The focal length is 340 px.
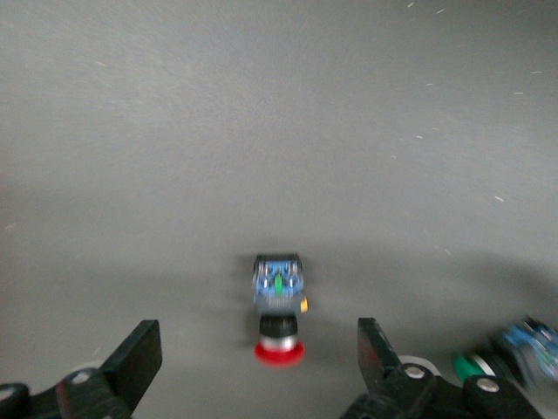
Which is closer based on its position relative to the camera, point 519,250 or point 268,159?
point 268,159

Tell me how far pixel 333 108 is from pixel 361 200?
0.07 meters

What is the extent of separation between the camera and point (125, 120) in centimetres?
25.3

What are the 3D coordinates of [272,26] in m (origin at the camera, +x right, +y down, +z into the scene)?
(-0.007, -0.138, 0.249)

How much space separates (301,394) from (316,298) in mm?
89

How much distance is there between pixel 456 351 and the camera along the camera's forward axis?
0.960 ft

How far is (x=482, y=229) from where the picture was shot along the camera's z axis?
0.916ft

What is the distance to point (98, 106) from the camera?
250 millimetres

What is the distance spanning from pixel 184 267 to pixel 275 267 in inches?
3.00

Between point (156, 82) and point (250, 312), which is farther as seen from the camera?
point (250, 312)

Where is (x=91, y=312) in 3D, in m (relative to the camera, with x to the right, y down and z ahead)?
(-0.154, 0.081, 0.272)

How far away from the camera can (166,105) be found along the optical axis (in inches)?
9.96

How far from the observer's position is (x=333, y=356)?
0.29m

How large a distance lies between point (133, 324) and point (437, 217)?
26.3 centimetres

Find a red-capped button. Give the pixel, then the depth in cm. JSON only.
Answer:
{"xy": [279, 305], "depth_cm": 24.9}

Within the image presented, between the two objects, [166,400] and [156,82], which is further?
[166,400]

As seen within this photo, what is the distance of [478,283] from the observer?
28.5 cm

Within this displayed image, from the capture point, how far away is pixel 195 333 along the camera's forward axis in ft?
0.92
